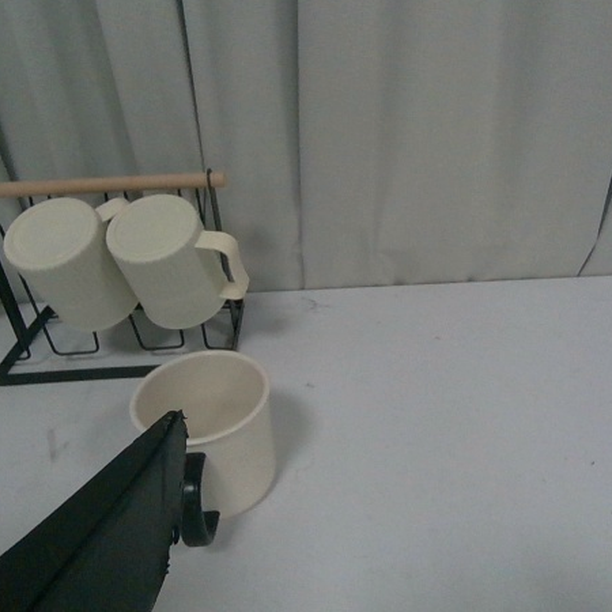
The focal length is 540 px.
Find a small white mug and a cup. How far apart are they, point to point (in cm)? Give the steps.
Small white mug: pixel (56, 241), depth ≈ 42.5 cm
Cup: pixel (219, 388), depth ≈ 43.0 cm
Offset across the image ≈ 17.3 cm
Depth offset = 43.0 − 42.5 = 0.5 cm
Distance = √(offset across the image² + depth offset²) = √(17.3² + 0.5²) = 17.3 cm
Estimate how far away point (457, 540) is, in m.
0.36
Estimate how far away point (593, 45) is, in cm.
49.1
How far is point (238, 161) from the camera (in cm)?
54.1
